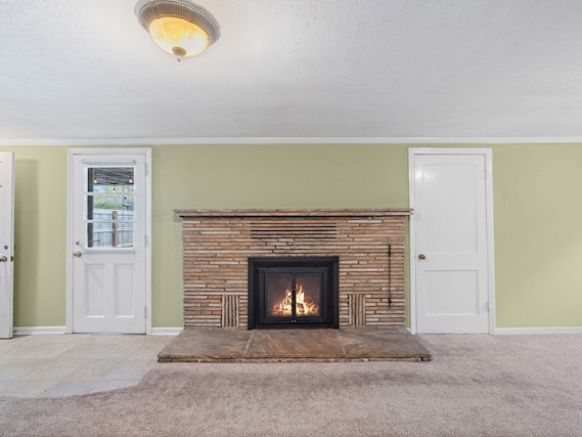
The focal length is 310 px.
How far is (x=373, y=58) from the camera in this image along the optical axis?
6.15 feet

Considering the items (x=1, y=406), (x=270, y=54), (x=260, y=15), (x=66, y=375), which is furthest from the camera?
(x=66, y=375)

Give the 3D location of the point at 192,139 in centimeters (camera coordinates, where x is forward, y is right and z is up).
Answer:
(366, -115, 92)

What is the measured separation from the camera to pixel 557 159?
11.9 feet

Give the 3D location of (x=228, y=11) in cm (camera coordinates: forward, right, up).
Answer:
(147, -29, 97)

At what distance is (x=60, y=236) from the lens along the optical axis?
3.67 m

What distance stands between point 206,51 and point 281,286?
8.33 feet

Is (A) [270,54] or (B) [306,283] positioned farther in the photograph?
(B) [306,283]

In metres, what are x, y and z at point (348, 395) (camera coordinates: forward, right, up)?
(2.30, 0.42, -1.31)

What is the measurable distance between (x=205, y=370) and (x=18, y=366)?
1.71 meters

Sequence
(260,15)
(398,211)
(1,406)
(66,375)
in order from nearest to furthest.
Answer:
(260,15)
(1,406)
(66,375)
(398,211)

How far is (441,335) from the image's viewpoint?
356cm

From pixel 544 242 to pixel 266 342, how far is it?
3381 mm

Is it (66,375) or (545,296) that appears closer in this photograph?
(66,375)

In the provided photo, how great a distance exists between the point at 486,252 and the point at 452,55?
260 cm

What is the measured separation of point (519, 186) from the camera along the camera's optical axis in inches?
143

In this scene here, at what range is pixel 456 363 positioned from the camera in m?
2.81

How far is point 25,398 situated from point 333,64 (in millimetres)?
3224

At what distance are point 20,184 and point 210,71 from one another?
10.3 ft

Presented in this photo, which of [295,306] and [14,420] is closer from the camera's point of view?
[14,420]

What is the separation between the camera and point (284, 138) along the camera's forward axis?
3.64 meters

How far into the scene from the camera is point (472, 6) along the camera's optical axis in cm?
144

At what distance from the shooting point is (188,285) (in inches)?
140
